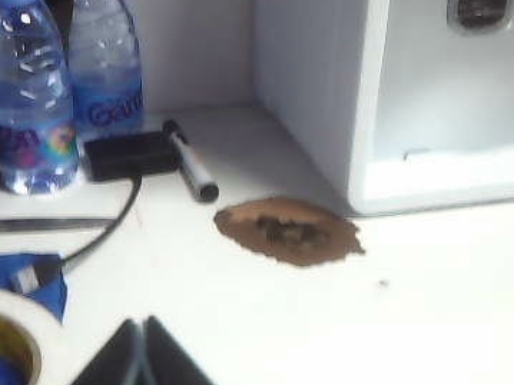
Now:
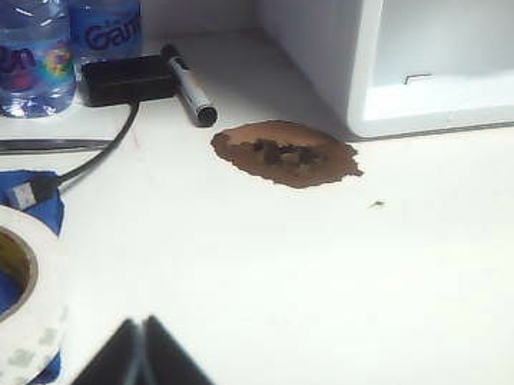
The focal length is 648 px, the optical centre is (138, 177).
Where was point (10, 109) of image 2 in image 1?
[14, 186]
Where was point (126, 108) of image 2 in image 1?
[128, 184]
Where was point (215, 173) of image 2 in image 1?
[218, 251]
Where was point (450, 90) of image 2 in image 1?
[448, 167]
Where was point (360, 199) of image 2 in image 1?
[364, 279]
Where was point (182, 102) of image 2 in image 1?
[184, 177]
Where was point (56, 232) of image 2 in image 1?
[59, 318]
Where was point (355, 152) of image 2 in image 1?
[357, 229]
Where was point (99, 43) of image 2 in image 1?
[101, 120]
